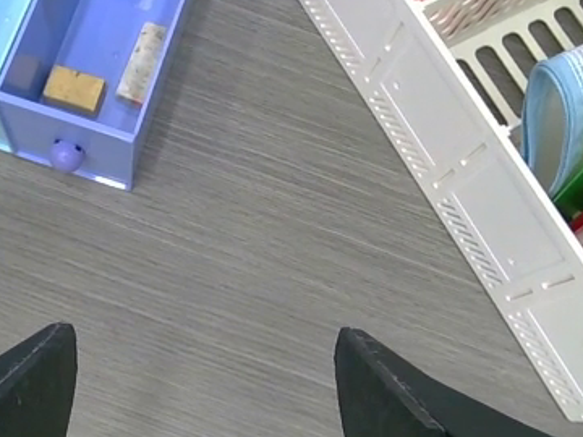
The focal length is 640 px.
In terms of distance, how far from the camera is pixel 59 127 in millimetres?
314

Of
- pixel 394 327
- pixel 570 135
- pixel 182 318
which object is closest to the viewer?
pixel 570 135

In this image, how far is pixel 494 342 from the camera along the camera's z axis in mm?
401

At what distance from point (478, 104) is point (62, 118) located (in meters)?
0.210

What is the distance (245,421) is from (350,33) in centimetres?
24.6

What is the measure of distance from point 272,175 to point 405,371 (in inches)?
11.67

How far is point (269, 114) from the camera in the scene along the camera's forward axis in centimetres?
41.5

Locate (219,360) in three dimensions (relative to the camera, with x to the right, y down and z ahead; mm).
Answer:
(-42, 82, 361)

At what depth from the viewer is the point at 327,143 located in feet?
1.371

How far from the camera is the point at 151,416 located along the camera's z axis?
0.343 meters

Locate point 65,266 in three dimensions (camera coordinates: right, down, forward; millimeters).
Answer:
(-132, 28, 358)

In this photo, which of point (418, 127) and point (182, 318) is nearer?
point (182, 318)

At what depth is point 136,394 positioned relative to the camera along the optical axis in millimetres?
345

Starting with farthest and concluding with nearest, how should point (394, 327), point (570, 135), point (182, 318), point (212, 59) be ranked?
point (212, 59)
point (394, 327)
point (182, 318)
point (570, 135)

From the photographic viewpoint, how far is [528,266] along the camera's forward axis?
362mm

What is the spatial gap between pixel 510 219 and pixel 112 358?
232 millimetres

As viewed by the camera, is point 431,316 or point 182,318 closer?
point 182,318

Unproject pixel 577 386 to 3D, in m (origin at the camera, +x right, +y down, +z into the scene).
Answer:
(0.161, 0.096, 0.374)

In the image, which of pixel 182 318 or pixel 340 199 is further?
pixel 340 199

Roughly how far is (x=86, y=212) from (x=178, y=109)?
0.089 metres

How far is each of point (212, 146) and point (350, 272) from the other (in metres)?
0.116

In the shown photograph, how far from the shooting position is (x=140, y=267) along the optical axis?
0.367 metres

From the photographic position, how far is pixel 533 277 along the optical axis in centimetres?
36.3
